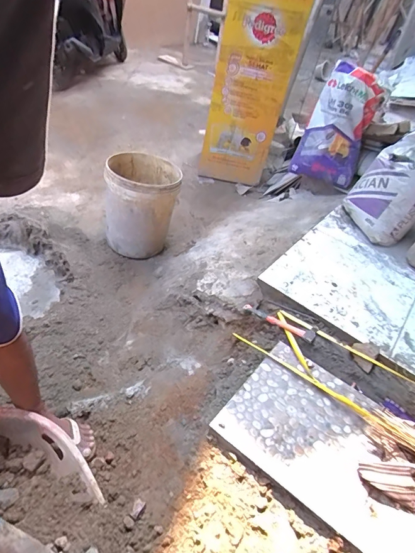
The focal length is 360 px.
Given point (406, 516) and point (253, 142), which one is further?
point (253, 142)

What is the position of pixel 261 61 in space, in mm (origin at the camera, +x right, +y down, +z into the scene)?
(297, -1188, 1993)

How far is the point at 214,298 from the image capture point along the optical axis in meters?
1.413

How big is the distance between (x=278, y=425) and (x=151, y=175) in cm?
122.8

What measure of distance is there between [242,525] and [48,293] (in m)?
0.991

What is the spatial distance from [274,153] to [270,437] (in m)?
2.293

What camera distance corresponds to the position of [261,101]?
2.176 metres

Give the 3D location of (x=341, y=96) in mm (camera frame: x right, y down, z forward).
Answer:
(692, -933, 1871)

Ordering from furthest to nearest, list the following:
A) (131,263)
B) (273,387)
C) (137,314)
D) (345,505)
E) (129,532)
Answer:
1. (131,263)
2. (137,314)
3. (273,387)
4. (345,505)
5. (129,532)

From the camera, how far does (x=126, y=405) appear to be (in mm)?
1104

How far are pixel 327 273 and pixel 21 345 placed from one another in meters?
1.118

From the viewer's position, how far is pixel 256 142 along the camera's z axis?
2300 mm

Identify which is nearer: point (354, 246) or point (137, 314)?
point (137, 314)

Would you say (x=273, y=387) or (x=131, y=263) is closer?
(x=273, y=387)

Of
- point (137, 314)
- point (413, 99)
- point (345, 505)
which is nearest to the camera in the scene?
point (345, 505)

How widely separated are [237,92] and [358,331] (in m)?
1.540

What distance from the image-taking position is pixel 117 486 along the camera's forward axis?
92.7 centimetres

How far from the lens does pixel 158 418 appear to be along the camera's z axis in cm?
106.1

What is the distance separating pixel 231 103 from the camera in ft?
7.059

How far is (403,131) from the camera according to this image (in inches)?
80.13

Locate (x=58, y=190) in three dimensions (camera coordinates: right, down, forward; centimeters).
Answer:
(-83.7, -48.3, 203.3)

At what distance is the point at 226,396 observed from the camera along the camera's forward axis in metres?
1.108

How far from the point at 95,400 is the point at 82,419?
0.211ft
